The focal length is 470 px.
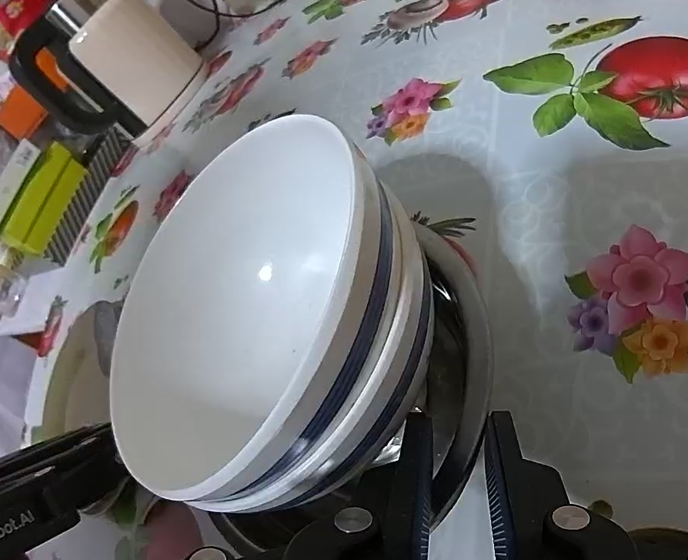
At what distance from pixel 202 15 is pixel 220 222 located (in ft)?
2.119

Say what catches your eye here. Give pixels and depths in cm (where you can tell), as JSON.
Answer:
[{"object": "white kettle", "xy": [132, 64], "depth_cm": 49.6}, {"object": "steel bowl", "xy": [464, 350]}]

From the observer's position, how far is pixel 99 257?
47.5cm

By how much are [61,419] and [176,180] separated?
0.234 meters

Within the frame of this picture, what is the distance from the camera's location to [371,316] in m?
0.097

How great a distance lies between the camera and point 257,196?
6.16 inches

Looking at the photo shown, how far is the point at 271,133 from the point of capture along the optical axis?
0.466 ft

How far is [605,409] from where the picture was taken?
5.02 inches

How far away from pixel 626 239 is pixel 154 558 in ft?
0.938

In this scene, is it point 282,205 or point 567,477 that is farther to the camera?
point 282,205

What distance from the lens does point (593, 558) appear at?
56 mm

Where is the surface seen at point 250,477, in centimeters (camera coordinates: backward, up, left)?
(-9.7, -4.2, 2.2)

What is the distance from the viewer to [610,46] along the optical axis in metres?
0.198

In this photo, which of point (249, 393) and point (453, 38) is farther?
point (453, 38)

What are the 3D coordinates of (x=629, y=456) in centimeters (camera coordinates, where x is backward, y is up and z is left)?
(-11.6, -5.4, -8.4)

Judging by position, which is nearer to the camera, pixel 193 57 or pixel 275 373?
pixel 275 373

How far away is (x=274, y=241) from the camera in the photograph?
0.162 m

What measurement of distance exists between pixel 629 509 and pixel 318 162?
0.139 meters
